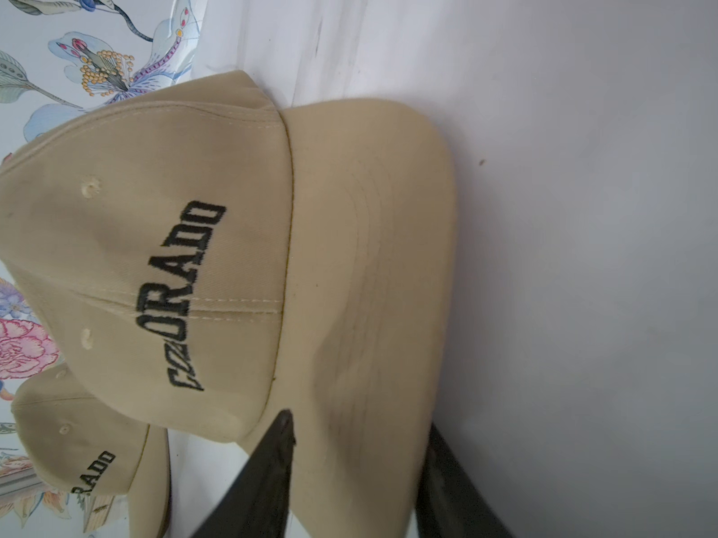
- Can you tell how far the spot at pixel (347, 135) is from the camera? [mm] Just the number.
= 112
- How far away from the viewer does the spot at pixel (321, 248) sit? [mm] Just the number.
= 115
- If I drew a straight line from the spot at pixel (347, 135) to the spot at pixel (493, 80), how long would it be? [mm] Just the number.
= 51
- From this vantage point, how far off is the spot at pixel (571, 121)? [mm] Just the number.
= 70
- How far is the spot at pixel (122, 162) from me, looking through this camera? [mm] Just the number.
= 123
